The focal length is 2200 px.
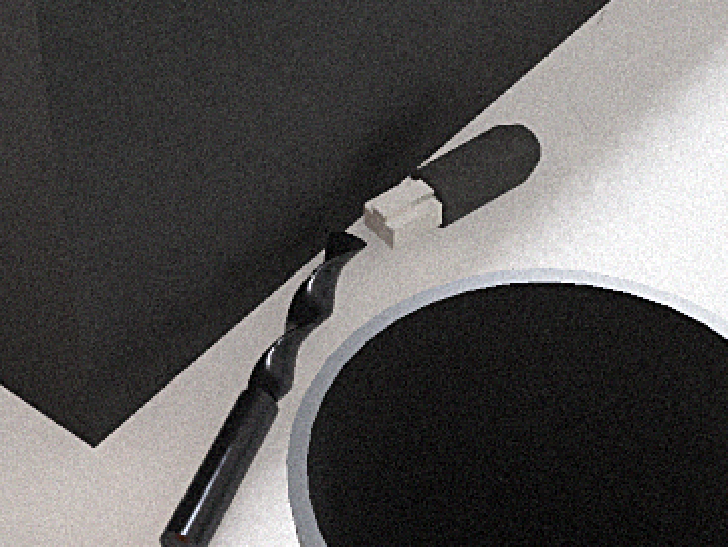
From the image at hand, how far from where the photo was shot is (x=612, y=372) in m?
0.380

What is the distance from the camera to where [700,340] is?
14.40 inches

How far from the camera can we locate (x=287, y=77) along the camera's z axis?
48.1 cm

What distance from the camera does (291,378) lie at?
0.497 meters
